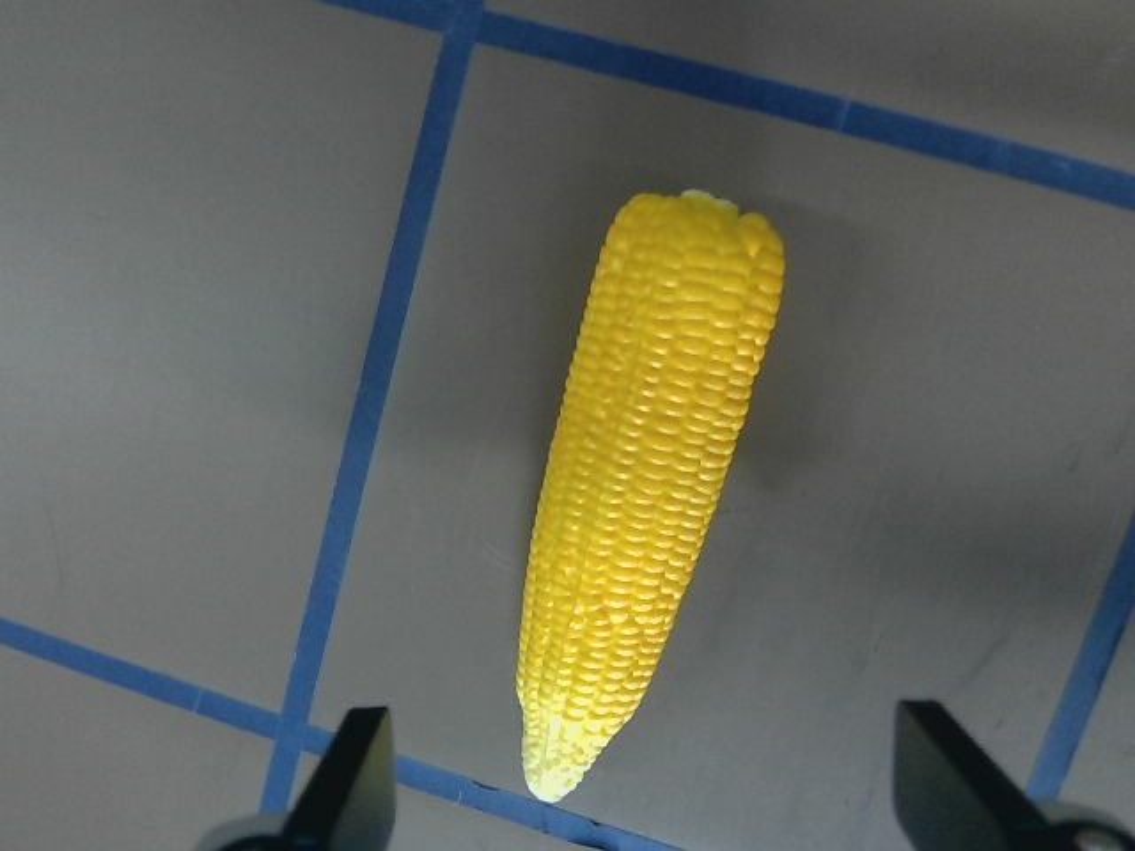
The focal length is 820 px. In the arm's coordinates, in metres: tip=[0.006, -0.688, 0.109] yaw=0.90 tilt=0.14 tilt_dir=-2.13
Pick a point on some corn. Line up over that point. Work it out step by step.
Corn: at (683, 302)
Going straight down, the gripper lands at: (650, 613)
Gap right in the picture ~ 0.008 m
Gap up in the picture ~ 0.083 m
Picture right, in the arm's axes = (cos(yaw), sin(yaw)) = (cos(0.90), sin(0.90)) = (0.622, 0.783)
Picture up, in the arm's axes = (-sin(yaw), cos(yaw)) = (-0.783, 0.622)
Move = gap right * picture right + gap up * picture up = 0.008 * (0.622, 0.783) + 0.083 * (-0.783, 0.622) = (-0.060, 0.058) m
Target = tip + move = (0.006, -0.688) + (-0.060, 0.058) = (-0.054, -0.630) m
Length of the move = sqrt((-0.060)**2 + 0.058**2) = 0.083 m
Lined up before moving (within 0.02 m)? 0.083 >= 0.02, so no
